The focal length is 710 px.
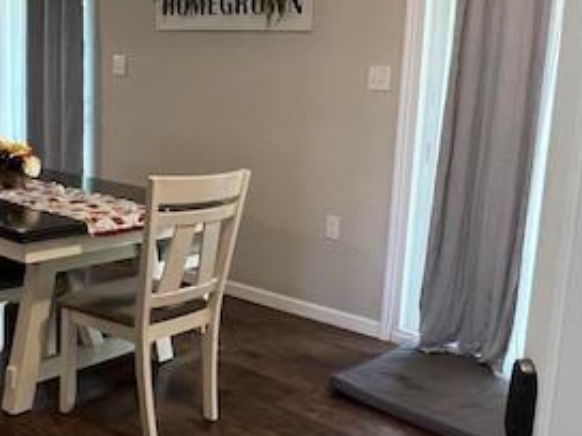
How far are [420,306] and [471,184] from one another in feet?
2.06

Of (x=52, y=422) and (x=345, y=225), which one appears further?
(x=345, y=225)

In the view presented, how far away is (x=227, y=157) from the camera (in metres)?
4.01

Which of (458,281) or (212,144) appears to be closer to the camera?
(458,281)

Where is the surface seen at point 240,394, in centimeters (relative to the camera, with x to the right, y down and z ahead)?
(-20, 71, 285)

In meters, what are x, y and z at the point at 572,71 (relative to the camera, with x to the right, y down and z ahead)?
(0.28, -0.15, 0.71)

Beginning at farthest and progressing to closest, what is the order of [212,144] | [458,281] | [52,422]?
[212,144], [458,281], [52,422]

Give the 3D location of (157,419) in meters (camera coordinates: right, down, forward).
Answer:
(-0.49, 0.74, 2.59)

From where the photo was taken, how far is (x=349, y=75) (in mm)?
3475

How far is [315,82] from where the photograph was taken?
11.8 feet

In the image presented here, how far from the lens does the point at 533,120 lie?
292 centimetres

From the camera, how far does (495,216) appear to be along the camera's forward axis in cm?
304

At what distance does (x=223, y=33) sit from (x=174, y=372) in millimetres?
1904

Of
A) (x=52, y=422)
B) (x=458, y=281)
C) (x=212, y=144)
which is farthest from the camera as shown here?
(x=212, y=144)

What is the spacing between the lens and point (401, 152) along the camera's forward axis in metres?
3.35

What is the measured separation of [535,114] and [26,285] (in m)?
2.10

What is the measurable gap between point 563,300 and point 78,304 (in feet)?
7.15

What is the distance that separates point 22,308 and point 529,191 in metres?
2.07

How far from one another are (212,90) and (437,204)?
152 centimetres

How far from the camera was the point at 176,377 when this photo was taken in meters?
3.00

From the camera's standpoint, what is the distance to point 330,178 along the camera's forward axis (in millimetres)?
3618

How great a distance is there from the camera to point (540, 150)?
2949mm
